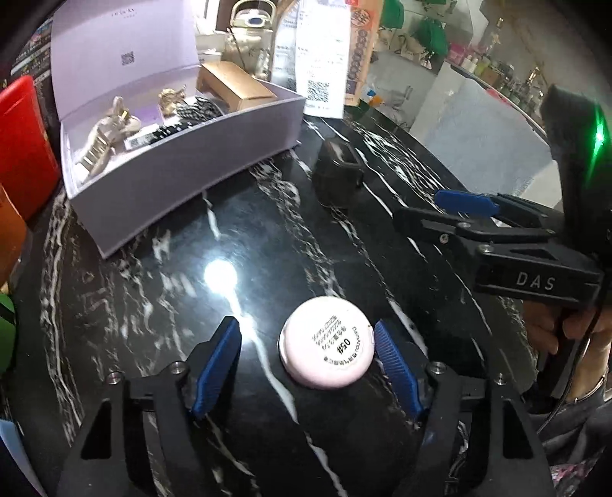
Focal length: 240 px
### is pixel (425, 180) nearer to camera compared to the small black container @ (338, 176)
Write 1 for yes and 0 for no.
0

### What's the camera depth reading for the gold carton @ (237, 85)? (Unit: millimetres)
Approximately 180 millimeters

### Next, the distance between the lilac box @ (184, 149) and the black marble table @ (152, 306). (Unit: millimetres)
Approximately 104 millimeters

